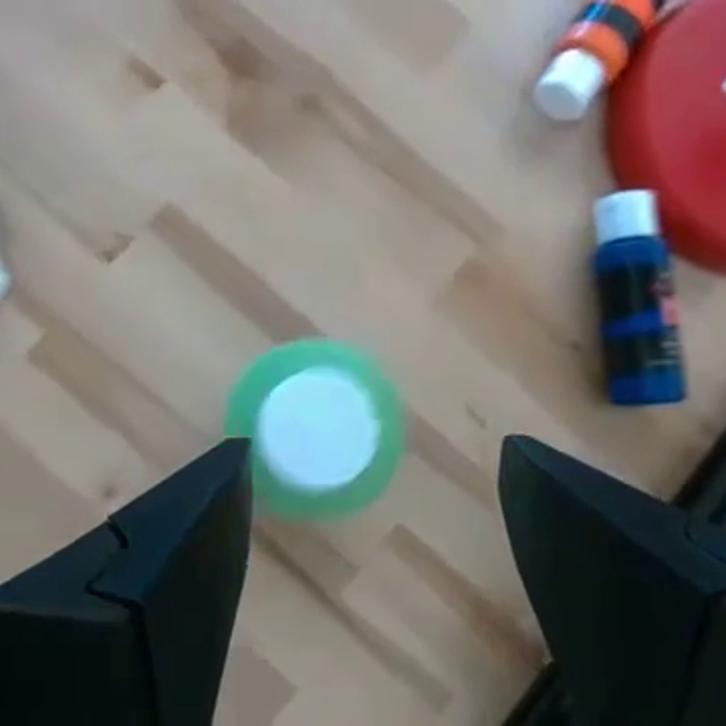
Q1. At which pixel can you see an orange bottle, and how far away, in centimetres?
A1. (589,55), 30.9 cm

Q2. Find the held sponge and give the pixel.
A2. Not found

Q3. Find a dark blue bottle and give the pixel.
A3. (636,303)

